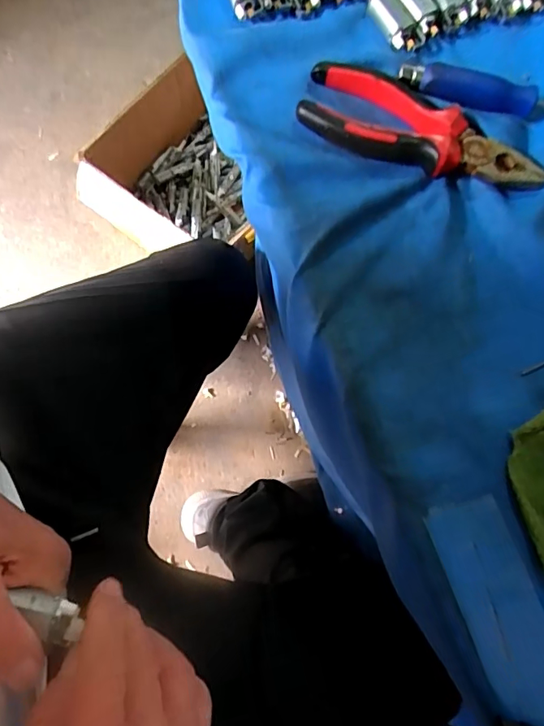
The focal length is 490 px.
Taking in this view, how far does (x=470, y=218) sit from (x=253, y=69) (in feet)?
0.58

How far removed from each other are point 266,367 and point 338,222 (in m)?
0.64

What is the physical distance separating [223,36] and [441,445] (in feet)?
0.99

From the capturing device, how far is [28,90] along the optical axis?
42.32 inches

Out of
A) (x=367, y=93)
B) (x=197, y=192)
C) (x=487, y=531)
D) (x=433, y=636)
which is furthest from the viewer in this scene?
(x=197, y=192)

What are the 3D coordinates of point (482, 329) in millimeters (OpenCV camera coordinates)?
(124, -20, 287)

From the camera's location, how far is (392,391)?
27.7cm

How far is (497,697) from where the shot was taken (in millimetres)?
246

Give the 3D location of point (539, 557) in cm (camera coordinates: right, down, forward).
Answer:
(13.9, 10.1, 25.7)

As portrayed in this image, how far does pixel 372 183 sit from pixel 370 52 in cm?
10.7

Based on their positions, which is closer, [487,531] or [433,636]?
[487,531]

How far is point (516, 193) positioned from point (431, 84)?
9.1 cm

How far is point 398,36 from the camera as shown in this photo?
0.33 metres

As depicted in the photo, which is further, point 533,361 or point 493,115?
point 493,115

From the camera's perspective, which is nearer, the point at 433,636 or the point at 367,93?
the point at 433,636

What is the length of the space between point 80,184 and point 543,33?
70.3 centimetres

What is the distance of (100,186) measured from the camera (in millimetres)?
805

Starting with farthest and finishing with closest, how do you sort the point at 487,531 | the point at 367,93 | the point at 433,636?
the point at 367,93, the point at 433,636, the point at 487,531

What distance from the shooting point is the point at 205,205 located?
959 mm

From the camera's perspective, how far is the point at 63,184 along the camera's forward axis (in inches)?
38.85

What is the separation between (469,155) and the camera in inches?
11.99

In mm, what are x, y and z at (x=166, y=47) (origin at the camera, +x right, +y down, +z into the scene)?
(-241, -723, 1107)

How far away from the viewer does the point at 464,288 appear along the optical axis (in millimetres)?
292
